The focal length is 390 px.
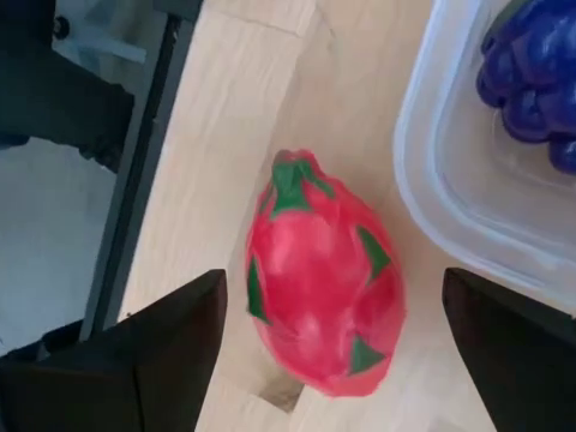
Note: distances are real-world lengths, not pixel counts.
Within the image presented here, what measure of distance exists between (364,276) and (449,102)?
0.05 metres

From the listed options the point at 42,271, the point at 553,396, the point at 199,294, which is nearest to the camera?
the point at 553,396

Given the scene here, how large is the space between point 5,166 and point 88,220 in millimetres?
396

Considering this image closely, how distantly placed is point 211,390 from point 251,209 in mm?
83

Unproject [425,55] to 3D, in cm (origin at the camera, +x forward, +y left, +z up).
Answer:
(7.4, -2.7, 3.1)

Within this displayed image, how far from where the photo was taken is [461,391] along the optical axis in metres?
0.13

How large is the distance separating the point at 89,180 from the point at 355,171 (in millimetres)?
1209

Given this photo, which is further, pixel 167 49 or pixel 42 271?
pixel 42 271

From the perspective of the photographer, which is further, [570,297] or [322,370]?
[322,370]

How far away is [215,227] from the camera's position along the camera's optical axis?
159 mm

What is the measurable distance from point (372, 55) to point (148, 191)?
0.11 m

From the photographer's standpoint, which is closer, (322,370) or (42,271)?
(322,370)

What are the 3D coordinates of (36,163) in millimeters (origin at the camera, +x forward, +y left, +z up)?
(1251, 801, 167)

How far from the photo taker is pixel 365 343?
10.3 centimetres

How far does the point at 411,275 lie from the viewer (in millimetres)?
133

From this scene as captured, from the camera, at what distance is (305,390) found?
0.503 ft

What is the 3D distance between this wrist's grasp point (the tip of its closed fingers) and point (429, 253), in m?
0.04

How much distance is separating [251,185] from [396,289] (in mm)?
69

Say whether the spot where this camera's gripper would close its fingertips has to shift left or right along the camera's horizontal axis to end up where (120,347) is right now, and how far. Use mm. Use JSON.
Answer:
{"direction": "left", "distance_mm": 41}

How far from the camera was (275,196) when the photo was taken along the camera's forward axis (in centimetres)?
10.3

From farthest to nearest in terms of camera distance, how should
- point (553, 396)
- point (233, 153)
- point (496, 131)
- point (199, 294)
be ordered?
point (233, 153) → point (496, 131) → point (199, 294) → point (553, 396)

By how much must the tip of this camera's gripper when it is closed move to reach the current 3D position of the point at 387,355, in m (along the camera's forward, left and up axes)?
(0.001, -0.015, -0.021)

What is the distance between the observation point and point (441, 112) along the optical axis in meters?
0.07

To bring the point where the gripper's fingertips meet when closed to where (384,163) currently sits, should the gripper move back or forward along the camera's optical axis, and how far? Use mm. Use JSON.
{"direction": "forward", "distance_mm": 23}

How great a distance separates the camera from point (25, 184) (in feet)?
4.19

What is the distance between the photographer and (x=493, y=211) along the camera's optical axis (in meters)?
0.12

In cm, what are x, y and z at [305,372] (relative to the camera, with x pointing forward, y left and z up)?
(10.7, -0.5, -4.3)
